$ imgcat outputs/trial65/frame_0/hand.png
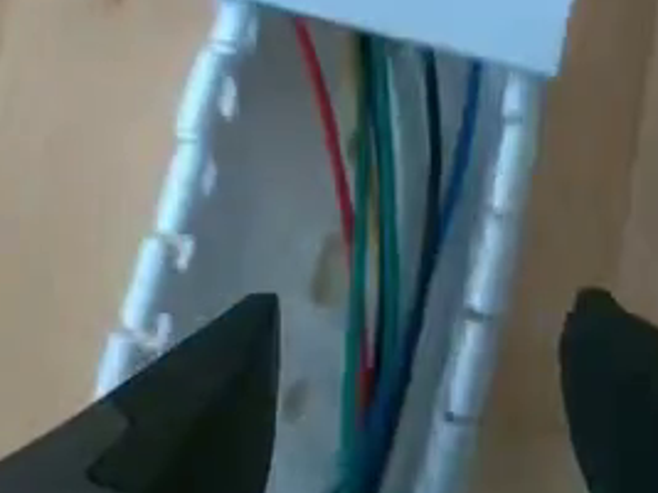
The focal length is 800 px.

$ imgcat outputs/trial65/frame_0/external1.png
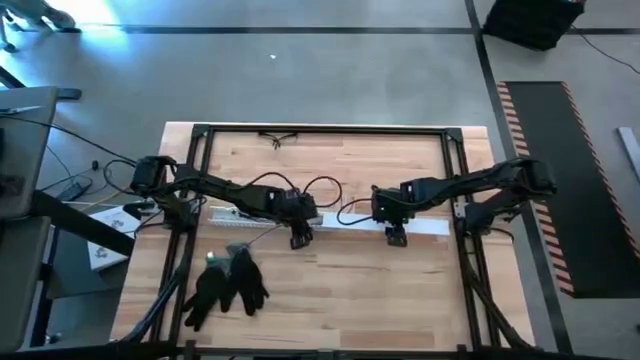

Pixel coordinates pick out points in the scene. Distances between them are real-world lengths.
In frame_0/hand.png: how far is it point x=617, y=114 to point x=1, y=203 About 12.4 cm.
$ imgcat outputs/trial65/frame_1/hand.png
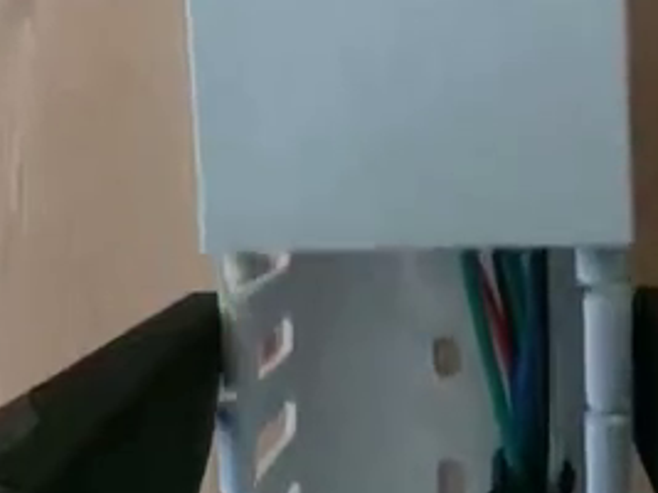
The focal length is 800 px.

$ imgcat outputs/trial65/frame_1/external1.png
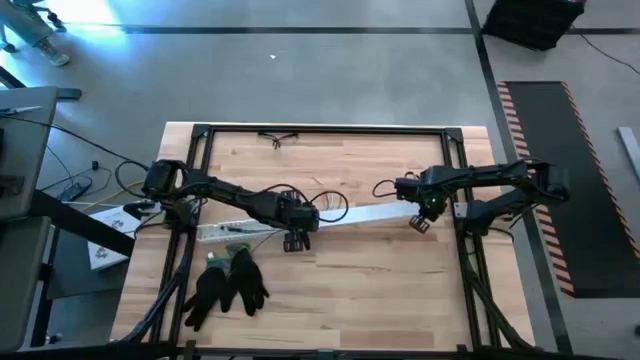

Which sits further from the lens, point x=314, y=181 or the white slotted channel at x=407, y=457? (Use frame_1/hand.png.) The farther one is the white slotted channel at x=407, y=457.
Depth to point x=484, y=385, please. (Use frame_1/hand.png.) Point x=484, y=385 sits about 12.9 cm away.
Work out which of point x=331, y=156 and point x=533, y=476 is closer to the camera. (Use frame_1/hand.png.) Point x=331, y=156 is closer.
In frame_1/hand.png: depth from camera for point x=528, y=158 Maybe 8.4 cm.
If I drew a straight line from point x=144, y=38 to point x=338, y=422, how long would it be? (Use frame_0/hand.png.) Approximately 8.5 cm.
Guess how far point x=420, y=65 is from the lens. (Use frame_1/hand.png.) Roughly 8.4 cm from the viewpoint.
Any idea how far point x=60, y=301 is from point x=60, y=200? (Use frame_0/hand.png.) I'd say 2.0 cm.
